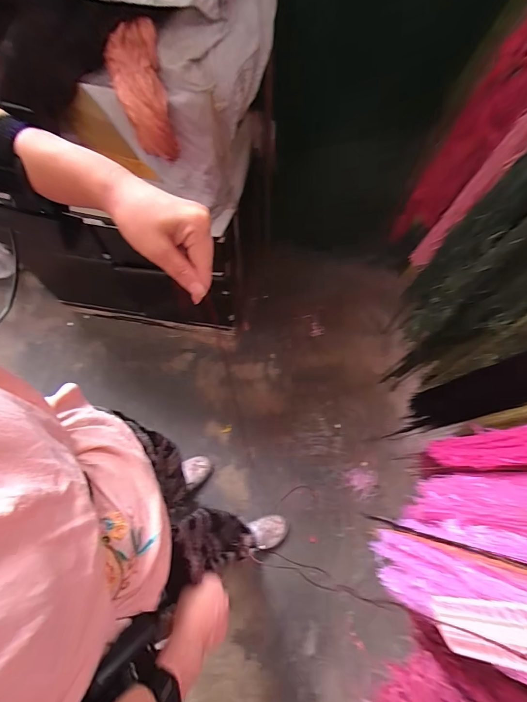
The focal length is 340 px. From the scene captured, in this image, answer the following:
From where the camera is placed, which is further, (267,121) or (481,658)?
(267,121)

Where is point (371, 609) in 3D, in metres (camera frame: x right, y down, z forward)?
(0.331, 0.795, 1.029)

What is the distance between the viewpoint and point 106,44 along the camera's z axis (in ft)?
1.769

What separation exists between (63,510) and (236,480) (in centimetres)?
100.6

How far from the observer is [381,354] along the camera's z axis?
1.348 metres

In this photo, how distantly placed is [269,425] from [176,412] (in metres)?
0.355

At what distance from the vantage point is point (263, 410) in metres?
1.292

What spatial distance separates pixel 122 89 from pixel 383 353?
1.159 meters

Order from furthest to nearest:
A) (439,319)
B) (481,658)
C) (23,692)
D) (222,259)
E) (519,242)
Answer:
1. (222,259)
2. (439,319)
3. (519,242)
4. (481,658)
5. (23,692)

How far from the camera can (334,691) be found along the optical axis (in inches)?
39.19

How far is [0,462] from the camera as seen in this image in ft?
0.713

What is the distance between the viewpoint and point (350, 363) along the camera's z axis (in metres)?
1.352

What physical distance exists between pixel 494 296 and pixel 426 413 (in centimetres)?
29.7

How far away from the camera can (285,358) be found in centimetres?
137.5

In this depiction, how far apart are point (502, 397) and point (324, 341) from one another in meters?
0.830

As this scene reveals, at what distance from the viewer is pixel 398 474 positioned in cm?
116.9

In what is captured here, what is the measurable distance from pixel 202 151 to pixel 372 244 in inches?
36.33

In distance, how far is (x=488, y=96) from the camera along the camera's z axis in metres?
0.601

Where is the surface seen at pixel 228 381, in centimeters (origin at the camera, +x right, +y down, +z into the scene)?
(-13.8, 12.1, 131.3)

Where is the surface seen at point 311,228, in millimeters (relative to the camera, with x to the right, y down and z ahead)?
(199, -506, 1381)

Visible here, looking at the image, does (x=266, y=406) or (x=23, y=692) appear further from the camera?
(x=266, y=406)

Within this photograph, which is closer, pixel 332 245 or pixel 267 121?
pixel 267 121

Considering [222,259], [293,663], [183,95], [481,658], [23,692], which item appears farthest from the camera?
[293,663]
